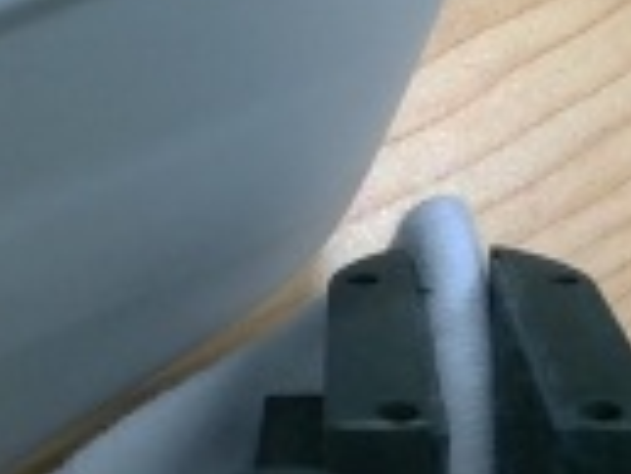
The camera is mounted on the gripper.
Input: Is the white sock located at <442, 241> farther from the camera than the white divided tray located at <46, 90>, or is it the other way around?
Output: the white sock
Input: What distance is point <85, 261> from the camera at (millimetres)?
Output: 88 millimetres
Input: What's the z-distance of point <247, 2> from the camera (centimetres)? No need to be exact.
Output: 7 centimetres
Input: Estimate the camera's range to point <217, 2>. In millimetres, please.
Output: 69 millimetres
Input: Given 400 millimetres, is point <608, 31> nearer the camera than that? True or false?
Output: true
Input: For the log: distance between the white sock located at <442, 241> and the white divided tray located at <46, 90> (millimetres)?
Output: 60 millimetres
